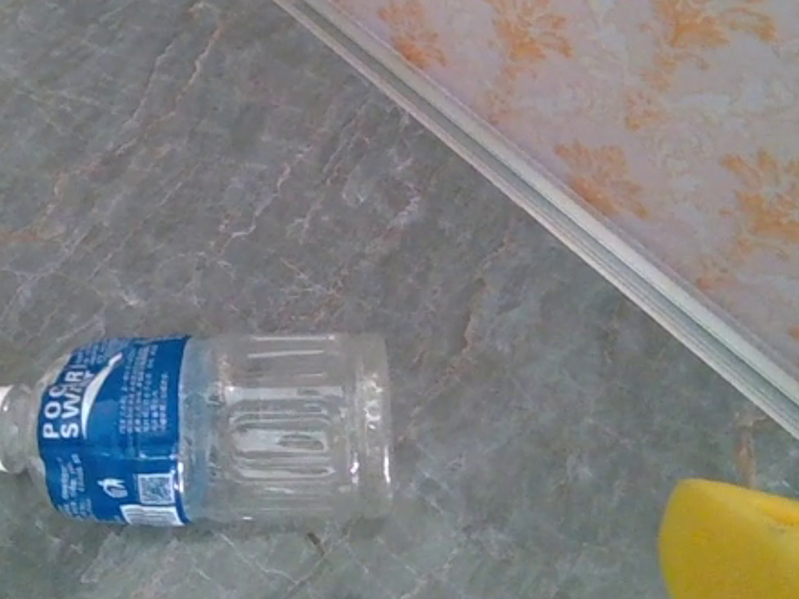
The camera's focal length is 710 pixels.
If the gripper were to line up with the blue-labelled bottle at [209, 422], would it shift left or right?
Left
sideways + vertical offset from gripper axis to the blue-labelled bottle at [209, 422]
Left by 33 mm; down by 87 mm
